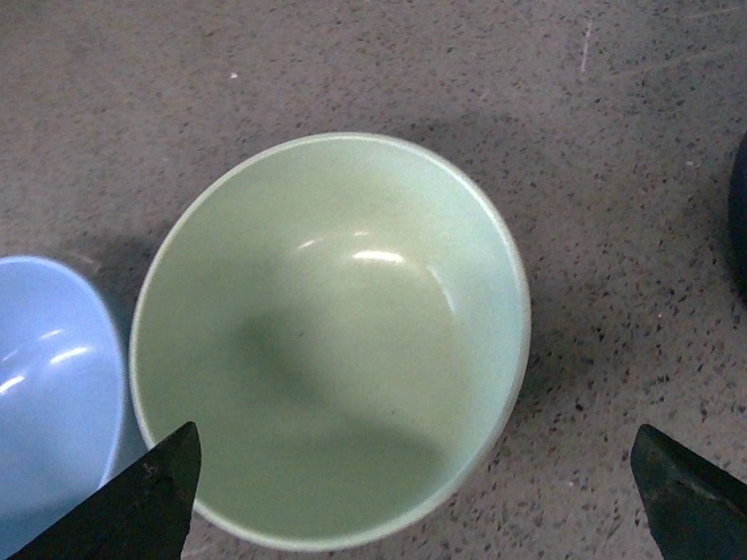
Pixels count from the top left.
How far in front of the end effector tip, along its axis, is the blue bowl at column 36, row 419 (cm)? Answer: 11.6 cm
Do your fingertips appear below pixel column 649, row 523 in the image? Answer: No
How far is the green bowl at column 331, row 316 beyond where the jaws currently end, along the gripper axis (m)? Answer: 0.116 m
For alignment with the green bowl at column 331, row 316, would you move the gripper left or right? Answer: Left
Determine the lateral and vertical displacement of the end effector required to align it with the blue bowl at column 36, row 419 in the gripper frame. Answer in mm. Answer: Left by 164 mm; down by 97 mm
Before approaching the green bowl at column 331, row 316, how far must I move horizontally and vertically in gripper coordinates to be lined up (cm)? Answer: Left by 2.0 cm; down by 4.0 cm
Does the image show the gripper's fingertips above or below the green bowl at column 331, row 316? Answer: Below
